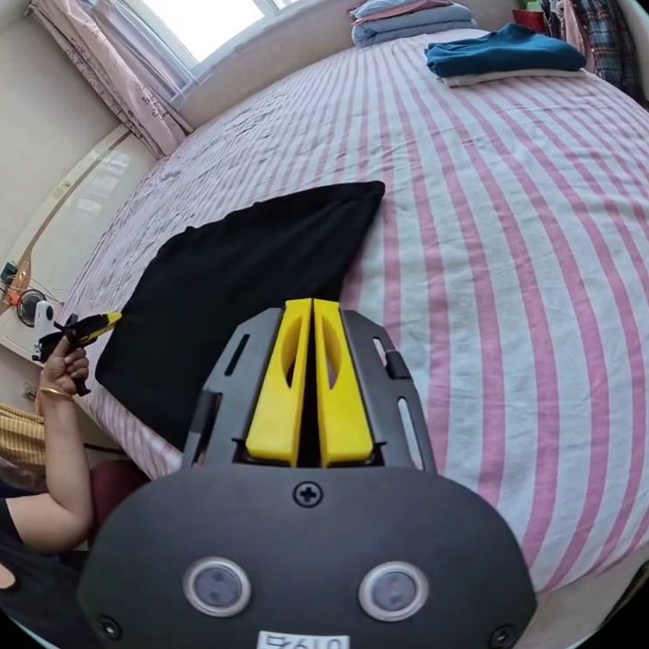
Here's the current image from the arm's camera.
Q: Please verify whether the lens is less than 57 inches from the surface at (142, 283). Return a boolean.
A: True
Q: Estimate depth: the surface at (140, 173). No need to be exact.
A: Around 208 centimeters.
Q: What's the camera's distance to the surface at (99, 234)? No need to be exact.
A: Approximately 178 centimeters.
